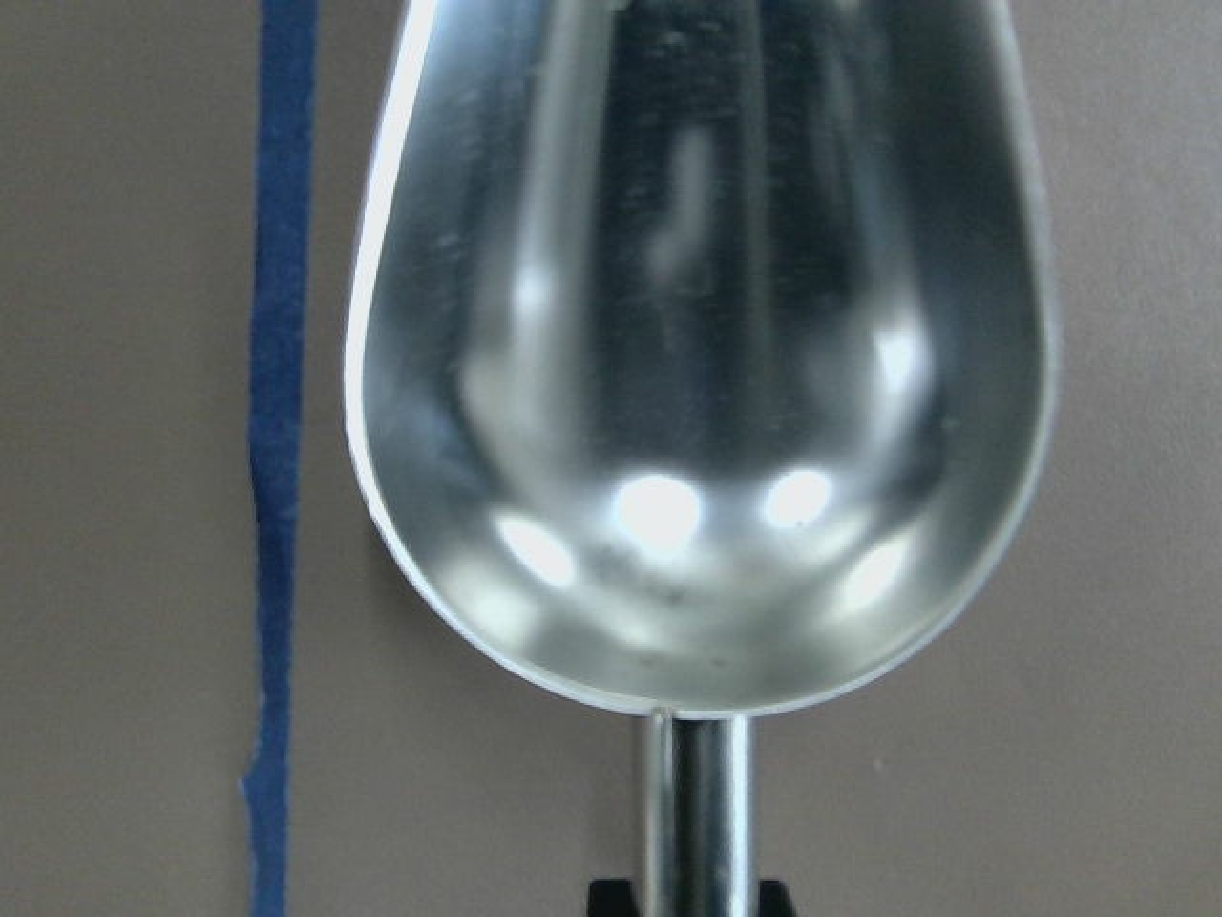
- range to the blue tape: 15.4 centimeters
